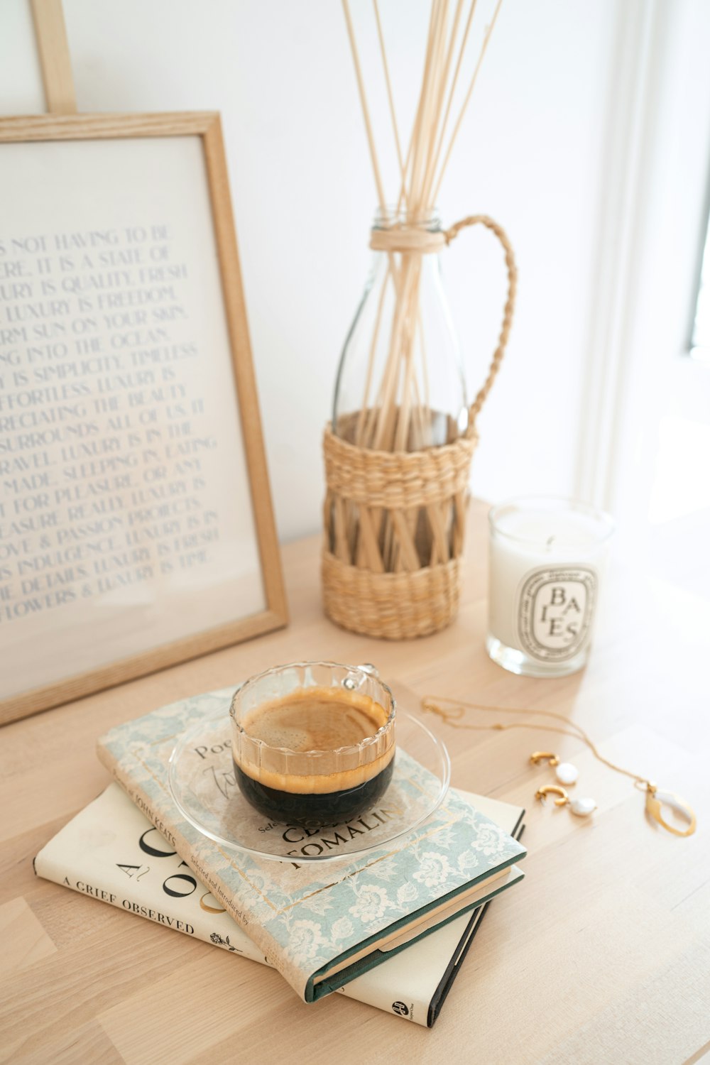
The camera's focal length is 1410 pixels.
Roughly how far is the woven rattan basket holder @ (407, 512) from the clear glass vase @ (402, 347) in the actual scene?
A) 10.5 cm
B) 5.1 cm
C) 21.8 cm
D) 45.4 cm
A
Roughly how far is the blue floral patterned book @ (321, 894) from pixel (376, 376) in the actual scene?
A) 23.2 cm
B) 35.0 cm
B
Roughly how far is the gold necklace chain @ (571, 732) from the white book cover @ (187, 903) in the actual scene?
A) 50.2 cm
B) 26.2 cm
B
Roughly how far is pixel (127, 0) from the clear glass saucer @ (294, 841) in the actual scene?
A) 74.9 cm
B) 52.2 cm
B
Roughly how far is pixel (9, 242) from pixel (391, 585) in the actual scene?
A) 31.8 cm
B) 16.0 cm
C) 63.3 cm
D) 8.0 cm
A
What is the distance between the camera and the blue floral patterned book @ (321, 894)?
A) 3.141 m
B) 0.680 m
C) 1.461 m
B
